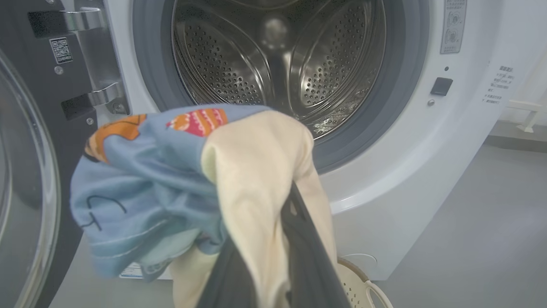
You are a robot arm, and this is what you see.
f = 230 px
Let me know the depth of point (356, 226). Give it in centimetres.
41cm

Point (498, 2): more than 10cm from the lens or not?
Yes

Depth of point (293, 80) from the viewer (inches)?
25in

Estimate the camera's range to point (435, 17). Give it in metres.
0.25m

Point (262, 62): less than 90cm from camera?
Yes

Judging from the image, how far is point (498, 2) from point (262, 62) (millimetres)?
475mm

